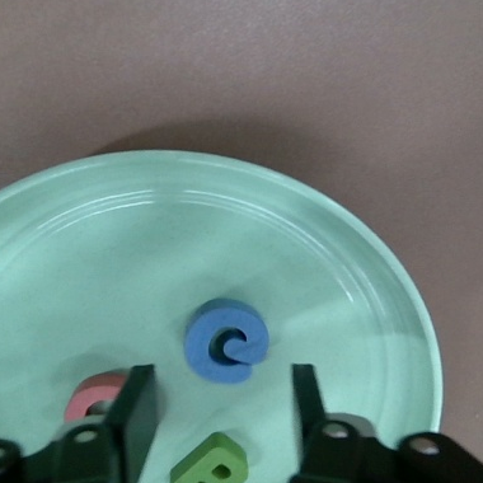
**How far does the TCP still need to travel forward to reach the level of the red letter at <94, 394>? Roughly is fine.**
Only counting the approach direction, the red letter at <94, 394> is forward of the fingertip plane by 2 centimeters.

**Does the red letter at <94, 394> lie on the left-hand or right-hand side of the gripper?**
Aligning the TCP with the red letter at <94, 394> requires a shift to the left.

